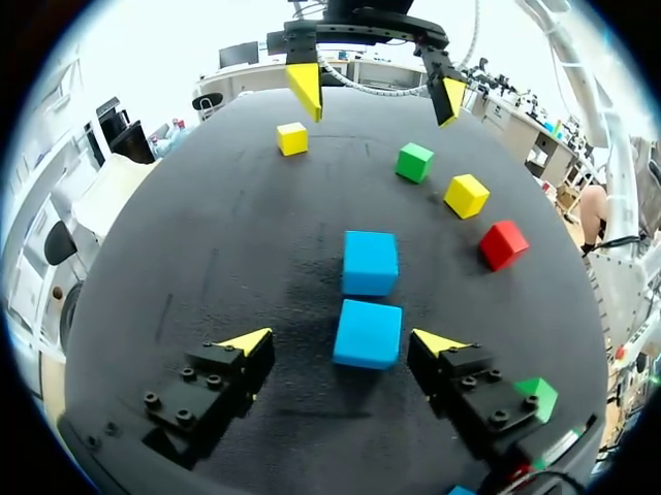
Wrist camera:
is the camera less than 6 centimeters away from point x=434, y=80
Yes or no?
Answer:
no
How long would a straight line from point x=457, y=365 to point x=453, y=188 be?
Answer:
17.4 centimeters
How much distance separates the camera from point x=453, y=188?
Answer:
18.4 centimeters
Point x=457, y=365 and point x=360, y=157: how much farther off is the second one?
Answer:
18.0 centimeters
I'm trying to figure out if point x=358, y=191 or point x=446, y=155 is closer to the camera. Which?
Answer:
point x=358, y=191
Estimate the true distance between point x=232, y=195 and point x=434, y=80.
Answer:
21.0 centimeters
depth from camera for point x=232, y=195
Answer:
19.6 centimeters
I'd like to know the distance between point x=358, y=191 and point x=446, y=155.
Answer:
17.2 centimeters
